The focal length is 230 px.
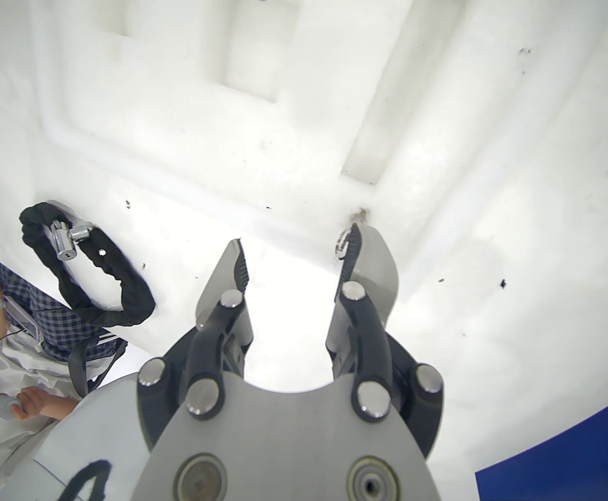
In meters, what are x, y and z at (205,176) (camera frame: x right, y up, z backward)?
(-0.061, 0.046, -0.157)

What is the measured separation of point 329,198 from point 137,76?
0.146 metres

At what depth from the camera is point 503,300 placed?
16.1 cm

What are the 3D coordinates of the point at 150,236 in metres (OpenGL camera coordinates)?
(-0.157, 0.007, -0.248)

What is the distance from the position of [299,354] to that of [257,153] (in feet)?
0.749

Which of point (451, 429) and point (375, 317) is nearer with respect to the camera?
point (375, 317)

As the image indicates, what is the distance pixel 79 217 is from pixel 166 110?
229mm

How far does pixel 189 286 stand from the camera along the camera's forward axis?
0.271 meters

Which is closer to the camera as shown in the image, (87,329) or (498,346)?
(498,346)

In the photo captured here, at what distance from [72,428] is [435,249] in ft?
1.915

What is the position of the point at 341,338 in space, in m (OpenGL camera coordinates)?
(0.017, -0.033, -0.079)

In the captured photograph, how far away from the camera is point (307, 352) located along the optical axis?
0.858ft

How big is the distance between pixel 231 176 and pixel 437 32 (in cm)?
13.2

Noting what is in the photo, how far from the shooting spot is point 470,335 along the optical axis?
0.184 meters

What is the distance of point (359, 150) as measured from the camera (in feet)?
0.401

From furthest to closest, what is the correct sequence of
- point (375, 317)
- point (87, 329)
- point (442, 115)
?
point (87, 329) → point (442, 115) → point (375, 317)

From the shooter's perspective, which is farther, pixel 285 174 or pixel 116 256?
pixel 116 256

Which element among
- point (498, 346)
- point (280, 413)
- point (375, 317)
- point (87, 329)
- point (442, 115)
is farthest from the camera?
point (87, 329)

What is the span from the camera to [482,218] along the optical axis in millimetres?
140

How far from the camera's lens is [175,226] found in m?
0.228

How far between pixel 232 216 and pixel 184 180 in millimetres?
43

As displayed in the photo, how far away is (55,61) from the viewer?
147mm

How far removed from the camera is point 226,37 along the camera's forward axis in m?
0.114
